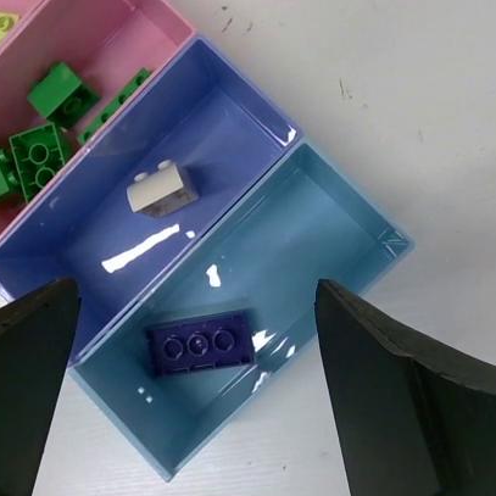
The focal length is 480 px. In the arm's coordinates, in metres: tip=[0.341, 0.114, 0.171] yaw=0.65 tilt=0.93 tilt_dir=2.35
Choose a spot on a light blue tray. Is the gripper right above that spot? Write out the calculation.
Light blue tray: pixel (304, 227)
Spot straight below the gripper: (246, 272)
Gap right in the picture ≈ 0.036 m
Gap up in the picture ≈ 0.028 m
Picture right, in the arm's axes = (cos(yaw), sin(yaw)) = (cos(0.65), sin(0.65)) = (0.796, 0.605)
Picture up, in the arm's axes = (-sin(yaw), cos(yaw)) = (-0.605, 0.796)
Move = gap right × picture right + gap up × picture up = 0.036 × (0.796, 0.605) + 0.028 × (-0.605, 0.796) = (0.012, 0.044) m
New position = tip + move = (0.341, 0.114) + (0.012, 0.044) = (0.353, 0.158) m
Distance to move = √(0.012² + 0.044²) = 0.046 m
Lined up (within 0.02 m)? 0.046 ≥ 0.02, so no
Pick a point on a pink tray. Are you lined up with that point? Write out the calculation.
Pink tray: pixel (102, 22)
Spot straight below the gripper: (246, 272)
Gap right in the picture ≈ -0.086 m
Gap up in the picture ≈ 0.155 m
Picture right, in the arm's axes = (cos(yaw), sin(yaw)) = (cos(0.65), sin(0.65)) = (0.796, 0.605)
Picture up, in the arm's axes = (-sin(yaw), cos(yaw)) = (-0.605, 0.796)
Move = gap right × picture right + gap up × picture up = -0.086 × (0.796, 0.605) + 0.155 × (-0.605, 0.796) = (-0.162, 0.071) m
New position = tip + move = (0.341, 0.114) + (-0.162, 0.071) = (0.179, 0.185) m
Distance to move = √((-0.162)² + 0.071²) = 0.177 m
Lined up (within 0.02 m)? 0.177 ≥ 0.02, so no
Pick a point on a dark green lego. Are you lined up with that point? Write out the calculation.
Dark green lego: pixel (60, 98)
Spot straight below the gripper: (246, 272)
Gap right in the picture ≈ -0.107 m
Gap up in the picture ≈ 0.104 m
Picture right, in the arm's axes = (cos(yaw), sin(yaw)) = (cos(0.65), sin(0.65)) = (0.796, 0.605)
Picture up, in the arm's axes = (-sin(yaw), cos(yaw)) = (-0.605, 0.796)
Move = gap right × picture right + gap up × picture up = -0.107 × (0.796, 0.605) + 0.104 × (-0.605, 0.796) = (-0.148, 0.018) m
New position = tip + move = (0.341, 0.114) + (-0.148, 0.018) = (0.193, 0.132) m
Distance to move = √((-0.148)² + 0.018²) = 0.149 m
Lined up (within 0.02 m)? 0.149 ≥ 0.02, so no
